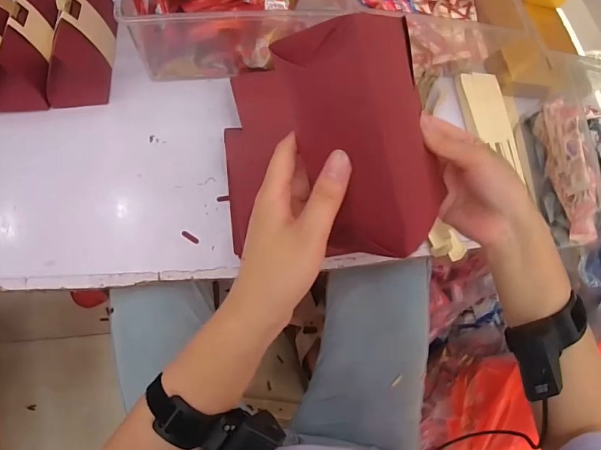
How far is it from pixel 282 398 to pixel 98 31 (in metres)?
0.762

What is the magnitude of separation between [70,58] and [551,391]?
60.0 centimetres

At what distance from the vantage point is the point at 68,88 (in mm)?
470

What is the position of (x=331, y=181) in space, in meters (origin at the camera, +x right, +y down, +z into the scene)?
(0.020, -0.028, 0.279)

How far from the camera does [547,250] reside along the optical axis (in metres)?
0.316

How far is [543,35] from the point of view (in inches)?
24.54

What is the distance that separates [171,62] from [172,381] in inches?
15.07

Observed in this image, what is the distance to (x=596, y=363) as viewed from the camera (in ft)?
1.025

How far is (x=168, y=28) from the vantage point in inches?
18.31

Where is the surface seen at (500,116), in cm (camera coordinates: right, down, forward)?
(29.2, -15.4, 58.2)

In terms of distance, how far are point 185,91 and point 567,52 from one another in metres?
0.649

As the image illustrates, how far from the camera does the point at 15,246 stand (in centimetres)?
44.3

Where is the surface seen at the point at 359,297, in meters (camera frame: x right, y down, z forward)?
(0.077, 0.094, 0.568)

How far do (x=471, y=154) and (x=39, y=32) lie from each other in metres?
0.487

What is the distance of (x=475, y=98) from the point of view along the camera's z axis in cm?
58.4

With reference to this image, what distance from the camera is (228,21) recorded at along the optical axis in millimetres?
485

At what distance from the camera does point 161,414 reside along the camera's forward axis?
0.927 feet
